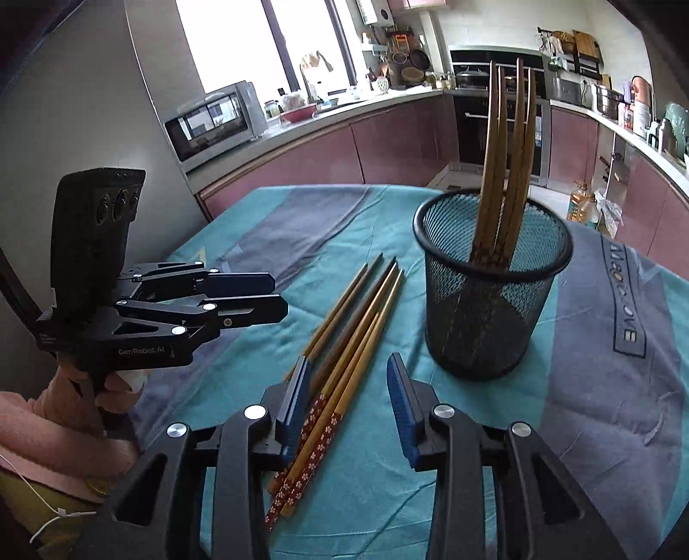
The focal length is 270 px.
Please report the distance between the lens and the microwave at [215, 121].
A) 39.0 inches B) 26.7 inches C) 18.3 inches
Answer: B)
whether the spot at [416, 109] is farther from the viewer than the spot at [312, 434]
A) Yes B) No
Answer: A)
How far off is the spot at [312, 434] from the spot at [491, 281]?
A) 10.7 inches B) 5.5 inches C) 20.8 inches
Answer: B)
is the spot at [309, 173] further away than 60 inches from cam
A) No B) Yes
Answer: A)
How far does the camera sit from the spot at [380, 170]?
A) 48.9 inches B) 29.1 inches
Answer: A)
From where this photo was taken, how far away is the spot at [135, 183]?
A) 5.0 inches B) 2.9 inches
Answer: A)
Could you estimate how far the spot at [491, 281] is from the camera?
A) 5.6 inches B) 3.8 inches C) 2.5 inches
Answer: B)
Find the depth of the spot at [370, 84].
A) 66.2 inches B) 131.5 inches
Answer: A)
